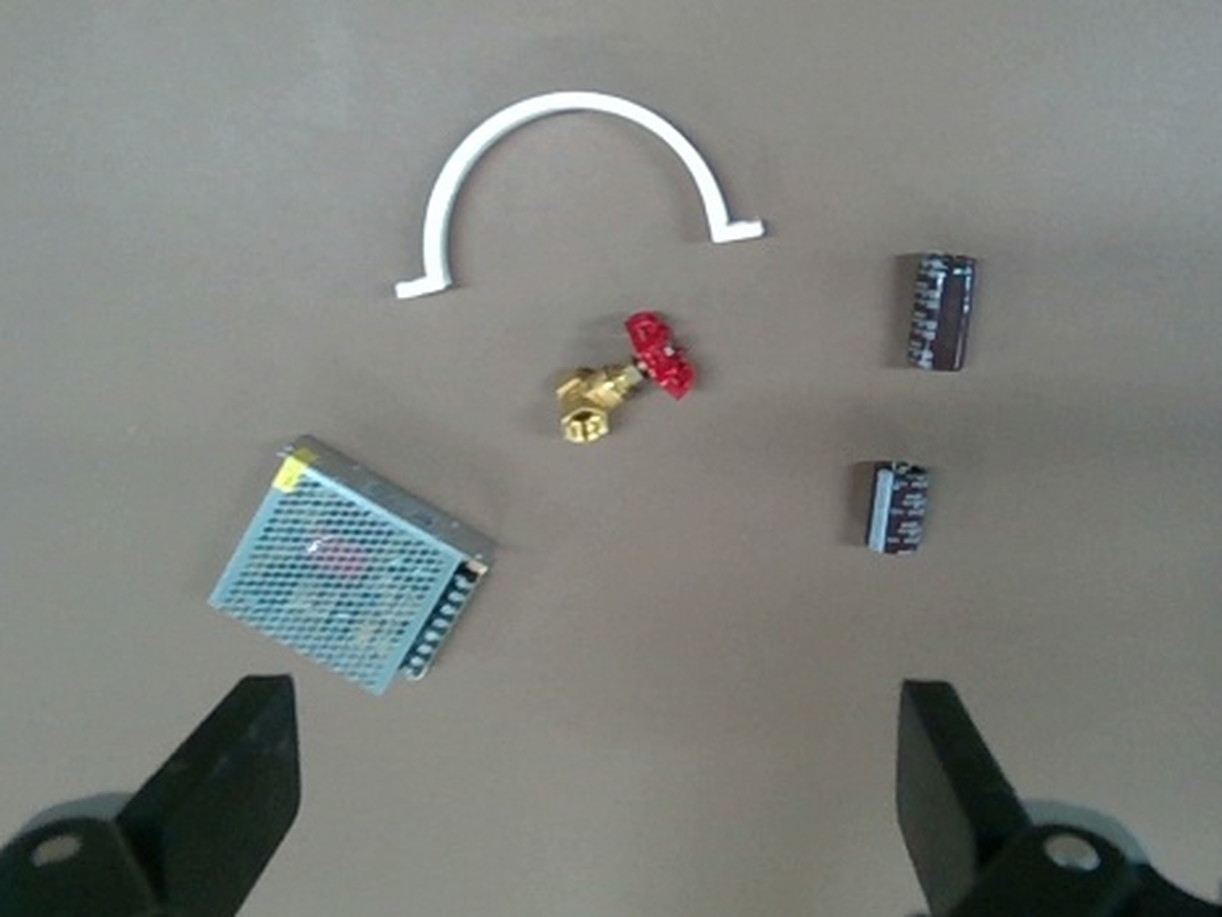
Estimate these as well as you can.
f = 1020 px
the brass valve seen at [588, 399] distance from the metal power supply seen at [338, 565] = 17.0 centimetres
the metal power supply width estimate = 12.5 centimetres
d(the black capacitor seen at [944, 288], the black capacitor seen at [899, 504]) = 12.1 centimetres
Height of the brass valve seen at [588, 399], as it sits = 4.6 centimetres
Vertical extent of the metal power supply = 3.4 centimetres
